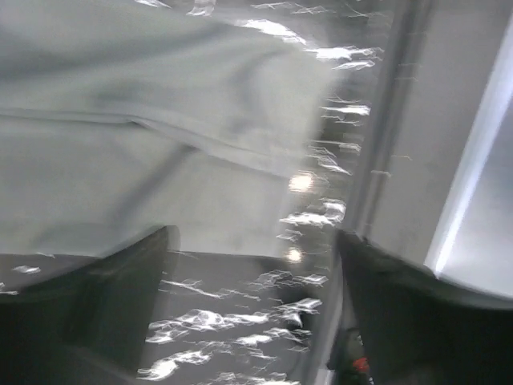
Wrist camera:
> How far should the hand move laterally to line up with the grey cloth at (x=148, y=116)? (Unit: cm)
Approximately 8.7 cm left.
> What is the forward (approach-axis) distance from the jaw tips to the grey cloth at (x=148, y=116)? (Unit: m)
That'd be 0.130 m.
